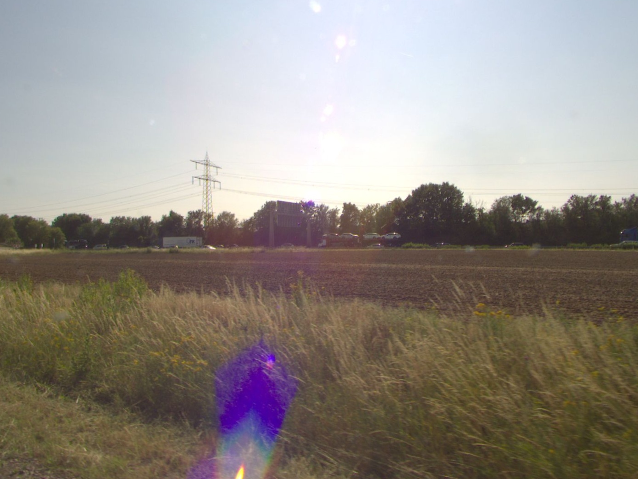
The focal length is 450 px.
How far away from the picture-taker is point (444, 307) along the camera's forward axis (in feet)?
32.0

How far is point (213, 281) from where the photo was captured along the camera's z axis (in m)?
14.9

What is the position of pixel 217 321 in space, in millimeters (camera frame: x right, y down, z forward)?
(-1581, 1230, 6882)

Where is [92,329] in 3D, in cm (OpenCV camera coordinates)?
(-356, 137, 681)

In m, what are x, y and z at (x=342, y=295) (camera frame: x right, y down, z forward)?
(0.58, 1.36, 11.50)

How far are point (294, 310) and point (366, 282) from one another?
8.17 metres

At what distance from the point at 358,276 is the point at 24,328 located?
11614 mm

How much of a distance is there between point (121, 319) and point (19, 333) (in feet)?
4.70

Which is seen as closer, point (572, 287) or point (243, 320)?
point (243, 320)

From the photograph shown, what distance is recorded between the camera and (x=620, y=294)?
11827 millimetres

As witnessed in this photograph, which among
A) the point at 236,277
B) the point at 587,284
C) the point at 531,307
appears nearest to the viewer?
the point at 531,307

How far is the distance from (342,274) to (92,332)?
38.1 feet

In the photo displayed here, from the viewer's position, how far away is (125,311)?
7.55 m

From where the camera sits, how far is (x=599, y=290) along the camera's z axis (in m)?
12.7

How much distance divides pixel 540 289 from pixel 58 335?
1189 cm

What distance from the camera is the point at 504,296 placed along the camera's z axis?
11.0 metres

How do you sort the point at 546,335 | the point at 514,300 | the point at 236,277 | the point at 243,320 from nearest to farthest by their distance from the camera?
1. the point at 546,335
2. the point at 243,320
3. the point at 514,300
4. the point at 236,277

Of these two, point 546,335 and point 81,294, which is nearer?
point 546,335

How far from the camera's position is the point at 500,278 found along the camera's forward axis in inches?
622

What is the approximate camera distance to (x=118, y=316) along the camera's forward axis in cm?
688

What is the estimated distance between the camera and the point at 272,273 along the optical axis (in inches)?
713

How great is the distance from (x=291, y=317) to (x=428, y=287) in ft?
23.9

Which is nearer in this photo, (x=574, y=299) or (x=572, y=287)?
(x=574, y=299)
